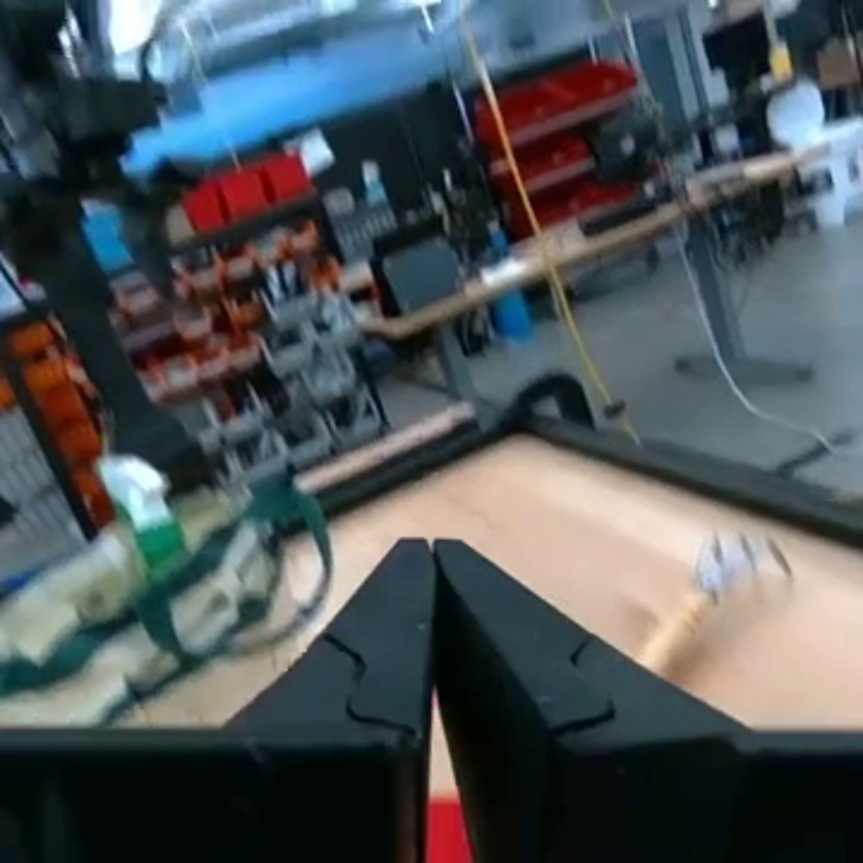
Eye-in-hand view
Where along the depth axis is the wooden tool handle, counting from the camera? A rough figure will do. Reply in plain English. Somewhere near 41 centimeters.
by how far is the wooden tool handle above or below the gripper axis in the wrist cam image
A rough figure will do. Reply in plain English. I'd say 18 centimeters down.
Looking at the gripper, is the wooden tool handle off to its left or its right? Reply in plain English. Should be right.
